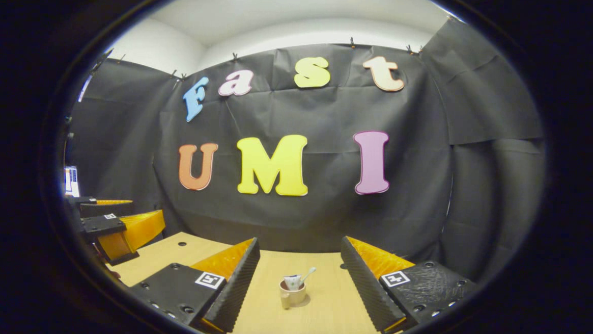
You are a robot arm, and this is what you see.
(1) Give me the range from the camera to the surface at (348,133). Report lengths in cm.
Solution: approx. 71.2 cm
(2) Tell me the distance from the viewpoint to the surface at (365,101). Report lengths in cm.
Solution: approx. 71.8 cm
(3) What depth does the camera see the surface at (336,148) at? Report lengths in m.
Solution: approx. 0.715 m
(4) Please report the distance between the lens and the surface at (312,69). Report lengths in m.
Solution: approx. 0.790 m
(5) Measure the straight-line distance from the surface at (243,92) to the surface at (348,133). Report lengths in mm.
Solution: approx. 649 mm
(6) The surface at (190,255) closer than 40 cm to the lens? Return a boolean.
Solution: false
